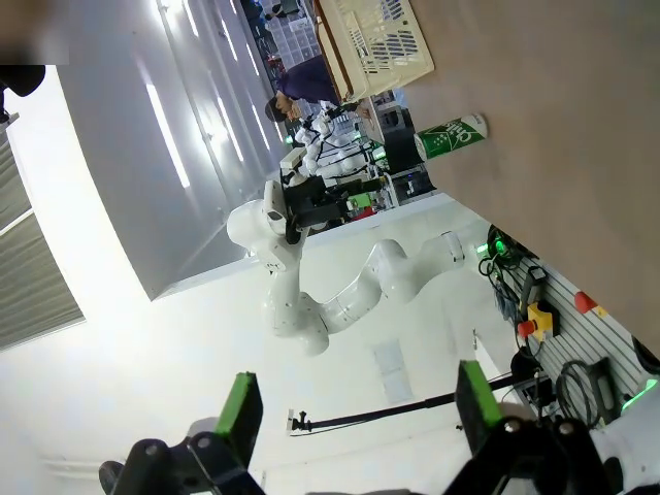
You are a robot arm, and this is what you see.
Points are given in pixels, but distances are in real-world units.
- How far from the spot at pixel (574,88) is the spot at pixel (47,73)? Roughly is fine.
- approximately 9 ft
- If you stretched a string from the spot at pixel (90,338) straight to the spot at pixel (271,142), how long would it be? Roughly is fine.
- approximately 17 ft
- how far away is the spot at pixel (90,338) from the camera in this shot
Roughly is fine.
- approximately 8 ft
